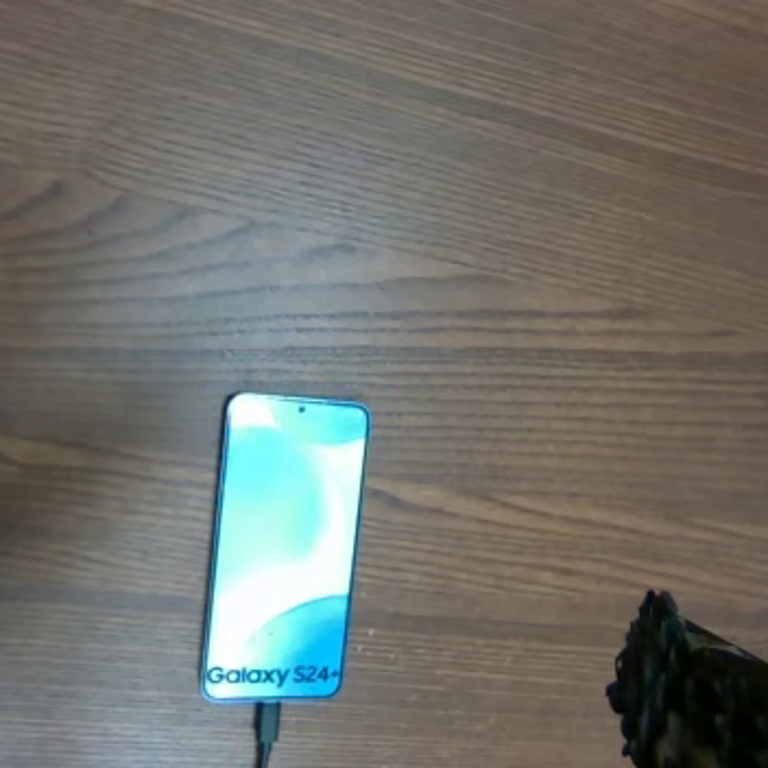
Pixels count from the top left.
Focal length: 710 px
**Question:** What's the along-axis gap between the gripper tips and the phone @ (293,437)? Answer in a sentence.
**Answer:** The phone lies ahead of the gripper tips, along the gripper axis, by 243 millimeters.

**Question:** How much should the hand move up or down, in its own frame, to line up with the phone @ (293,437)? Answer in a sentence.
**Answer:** For the arm to point straight at the phone @ (293,437), its up/down shift in gripper coordinates is 106 millimeters down.

